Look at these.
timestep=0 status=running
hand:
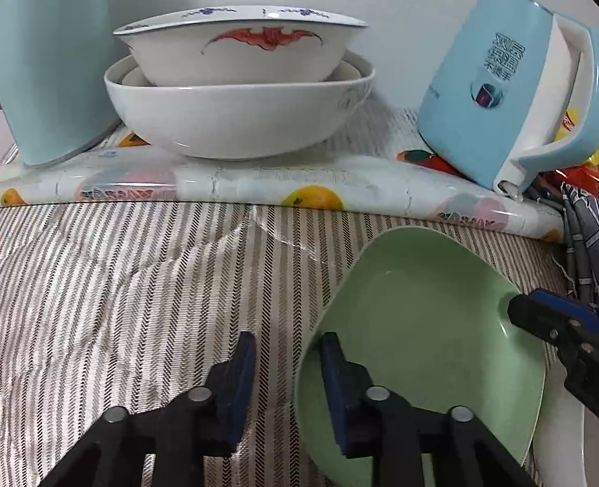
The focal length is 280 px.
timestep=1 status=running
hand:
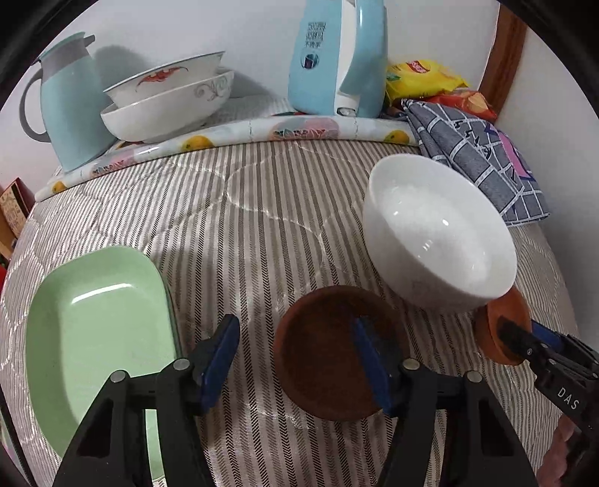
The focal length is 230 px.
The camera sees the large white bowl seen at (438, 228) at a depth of 16.2 centimetres.
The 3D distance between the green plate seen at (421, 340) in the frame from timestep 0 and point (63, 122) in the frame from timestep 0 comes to 30.6 centimetres.
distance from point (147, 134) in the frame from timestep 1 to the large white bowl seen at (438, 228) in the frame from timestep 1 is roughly 31.7 centimetres
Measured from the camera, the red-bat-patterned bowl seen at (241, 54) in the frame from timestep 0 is 11.6 centimetres away.
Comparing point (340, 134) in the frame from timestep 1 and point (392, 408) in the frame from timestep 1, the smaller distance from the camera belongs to point (392, 408) in the frame from timestep 1.
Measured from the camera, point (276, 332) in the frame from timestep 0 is 13.6 centimetres away.
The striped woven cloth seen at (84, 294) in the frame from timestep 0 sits 12.9 centimetres from the camera.
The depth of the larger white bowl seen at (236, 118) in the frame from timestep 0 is 12.8 centimetres.
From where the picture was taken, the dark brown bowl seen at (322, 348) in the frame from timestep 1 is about 11.7 centimetres away.
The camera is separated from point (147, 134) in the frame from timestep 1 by 19.7 centimetres.
